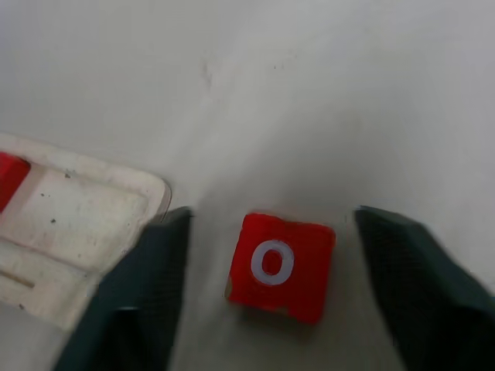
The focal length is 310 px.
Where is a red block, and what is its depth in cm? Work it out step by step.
Position in the image: (281, 262)
Edges: (233, 257), (327, 276)
Size in the image = √((327 - 233)² + (276 - 257)²) = 96 px
Physical size ≈ 2.9 cm
Distance from the camera = focal length × physical size / size in the image = 310 × 2.9 / 96 = 9.4 cm
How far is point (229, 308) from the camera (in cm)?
9.8
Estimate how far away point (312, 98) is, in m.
0.13
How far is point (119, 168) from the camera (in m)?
0.12
